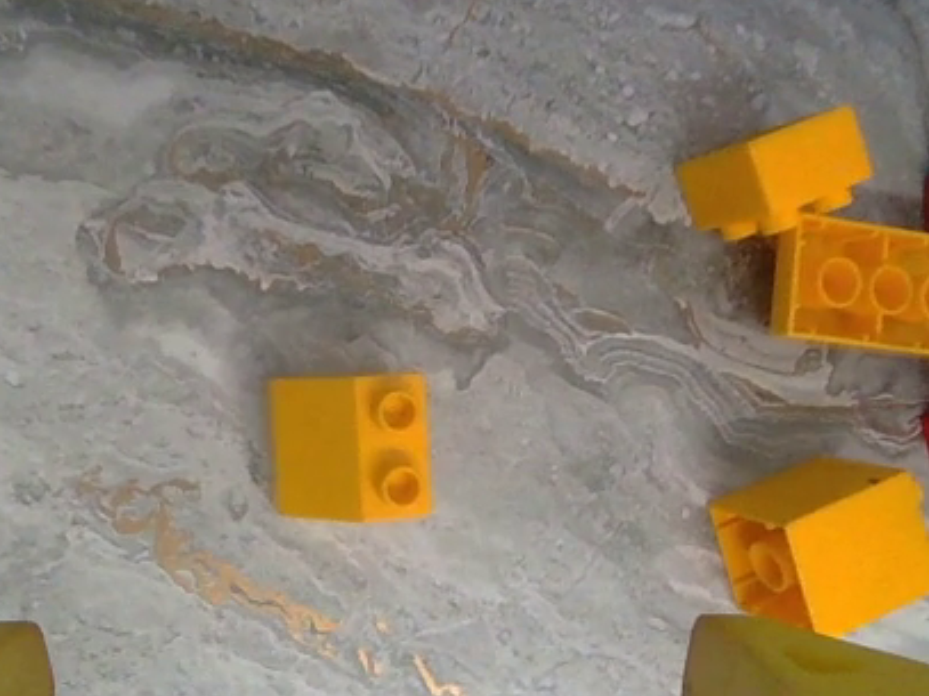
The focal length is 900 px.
Q: To get the yellow lego at pixel [352, 446] sliding away from the orange-yellow brick at pixel [747, 188], which side of it do I hit, right or left, camera view?
[a] right [b] left
A: a
Q: Would pulling the orange-yellow brick at pixel [747, 188] to the left bring it closer to the centre of the photo?
[a] yes [b] no
A: a
